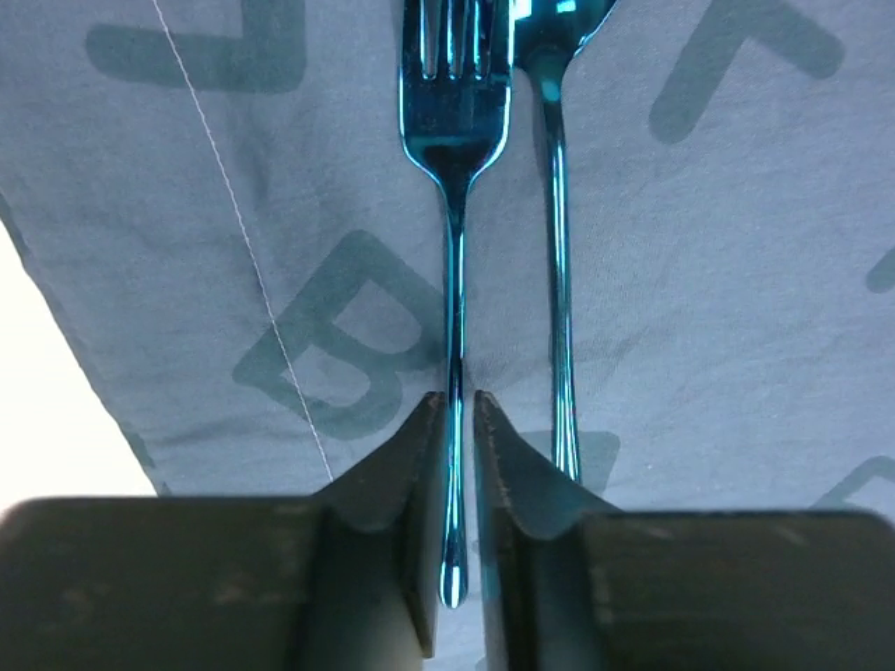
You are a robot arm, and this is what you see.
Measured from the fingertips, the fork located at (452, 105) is 0.076 m away.
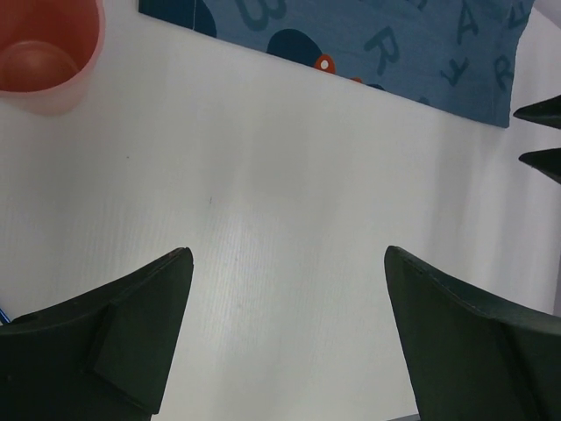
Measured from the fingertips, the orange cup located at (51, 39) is 0.269 m away.
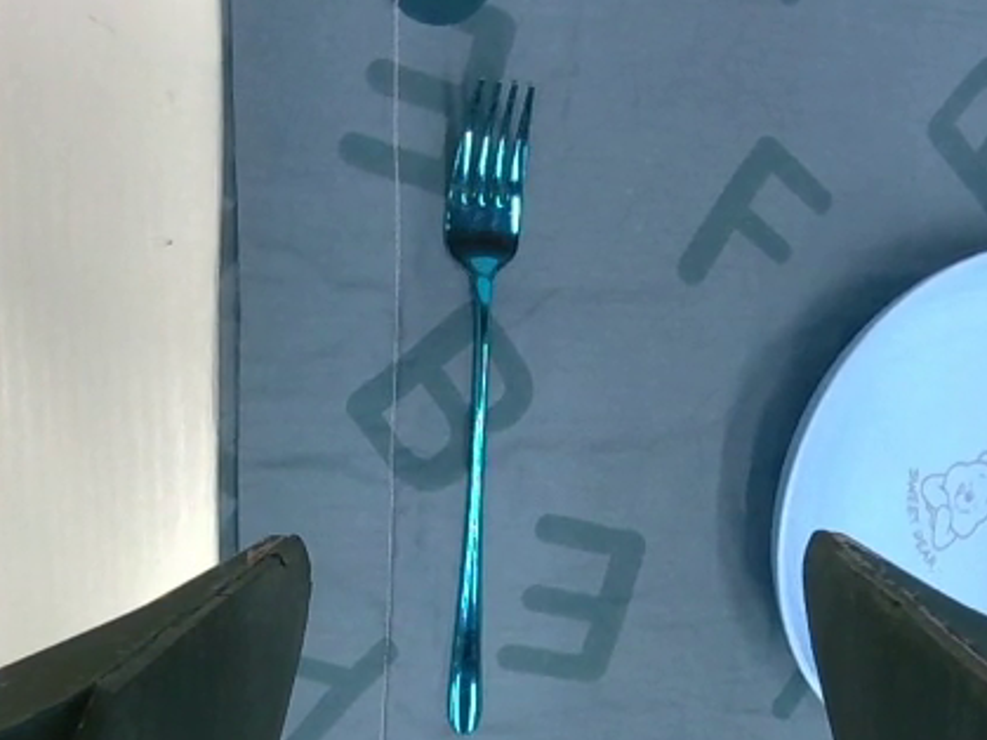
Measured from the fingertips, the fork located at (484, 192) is 0.167 m away.
